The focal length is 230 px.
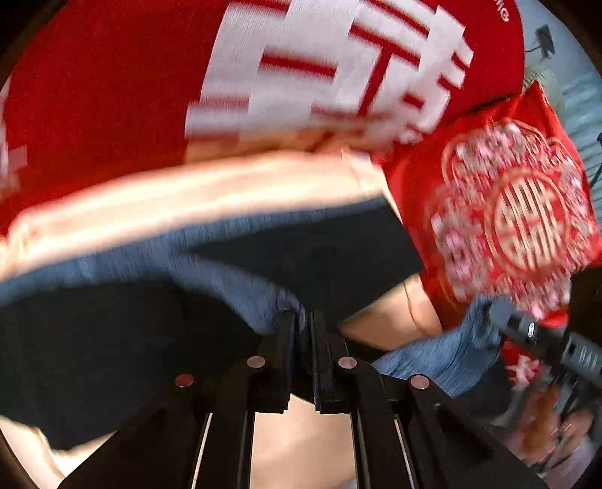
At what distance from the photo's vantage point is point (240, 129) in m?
0.216

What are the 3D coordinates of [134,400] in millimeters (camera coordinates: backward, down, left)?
(-143, 133, 153)

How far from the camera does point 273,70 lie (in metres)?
0.154

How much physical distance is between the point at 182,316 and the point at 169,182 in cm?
14.7

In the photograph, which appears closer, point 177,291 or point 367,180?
point 177,291

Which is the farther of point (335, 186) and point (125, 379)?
point (335, 186)

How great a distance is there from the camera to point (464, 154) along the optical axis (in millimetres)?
226

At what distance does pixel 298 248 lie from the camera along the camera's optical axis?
10.03 inches

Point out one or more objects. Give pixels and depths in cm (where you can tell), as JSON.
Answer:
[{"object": "red embroidered cushion", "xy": [527, 222]}, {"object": "peach cloth", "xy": [188, 196], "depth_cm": 22.7}, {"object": "black pants", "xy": [113, 339], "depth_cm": 16.4}, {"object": "blue-grey patterned band", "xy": [233, 286]}]

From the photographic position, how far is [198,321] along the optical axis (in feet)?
0.627

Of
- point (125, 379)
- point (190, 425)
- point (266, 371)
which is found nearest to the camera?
point (190, 425)

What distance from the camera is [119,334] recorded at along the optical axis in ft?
0.556

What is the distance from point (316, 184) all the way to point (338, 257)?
0.097 meters

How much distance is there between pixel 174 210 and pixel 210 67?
0.487 ft

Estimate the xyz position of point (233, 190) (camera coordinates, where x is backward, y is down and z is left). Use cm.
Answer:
(-24.5, -7.4, 7.4)

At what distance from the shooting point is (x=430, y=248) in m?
0.285

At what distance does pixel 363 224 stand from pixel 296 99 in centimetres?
17.4

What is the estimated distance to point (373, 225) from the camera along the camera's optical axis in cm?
29.5
